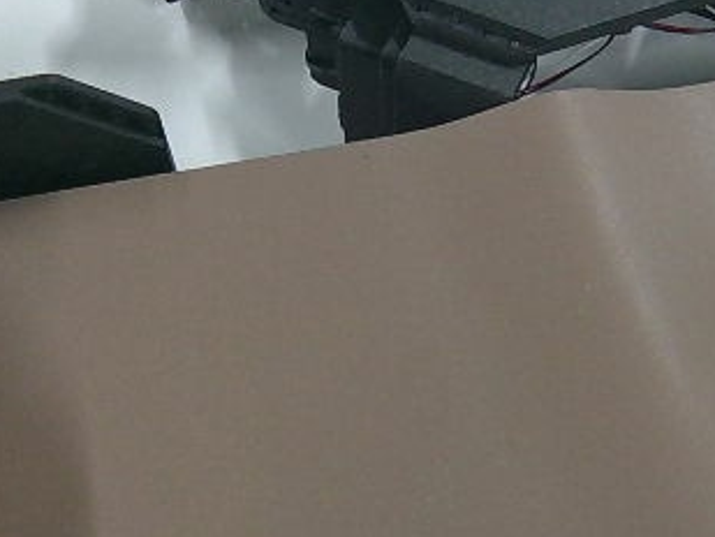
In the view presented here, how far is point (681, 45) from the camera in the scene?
58.1 cm

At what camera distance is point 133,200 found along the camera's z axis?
42.5 centimetres

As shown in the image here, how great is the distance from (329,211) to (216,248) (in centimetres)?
4.6

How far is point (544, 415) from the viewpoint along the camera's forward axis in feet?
1.25

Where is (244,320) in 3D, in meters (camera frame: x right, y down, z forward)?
(-0.042, 0.019, 0.400)

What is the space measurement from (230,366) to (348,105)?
0.557 ft

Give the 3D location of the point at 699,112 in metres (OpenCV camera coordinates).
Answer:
(0.141, -0.064, 0.438)

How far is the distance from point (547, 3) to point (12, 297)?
241 millimetres

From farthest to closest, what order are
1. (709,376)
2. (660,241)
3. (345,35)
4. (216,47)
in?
(216,47), (345,35), (660,241), (709,376)

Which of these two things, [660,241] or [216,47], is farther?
[216,47]

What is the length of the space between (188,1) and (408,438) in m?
0.33

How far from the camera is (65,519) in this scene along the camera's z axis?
0.37 m

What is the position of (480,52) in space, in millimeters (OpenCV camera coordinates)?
(51, -89, 440)

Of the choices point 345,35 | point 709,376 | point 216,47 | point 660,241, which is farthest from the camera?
point 216,47

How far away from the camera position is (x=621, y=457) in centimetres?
37.2

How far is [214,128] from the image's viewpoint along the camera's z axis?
566mm

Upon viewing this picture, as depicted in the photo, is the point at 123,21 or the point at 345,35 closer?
the point at 345,35

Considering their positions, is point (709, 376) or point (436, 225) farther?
point (436, 225)

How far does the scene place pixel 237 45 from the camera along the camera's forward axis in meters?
0.59

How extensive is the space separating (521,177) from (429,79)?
58mm

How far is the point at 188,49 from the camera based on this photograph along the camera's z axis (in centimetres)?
59.0

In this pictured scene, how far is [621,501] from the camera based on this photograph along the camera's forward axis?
365 mm

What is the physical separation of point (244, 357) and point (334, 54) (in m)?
0.17
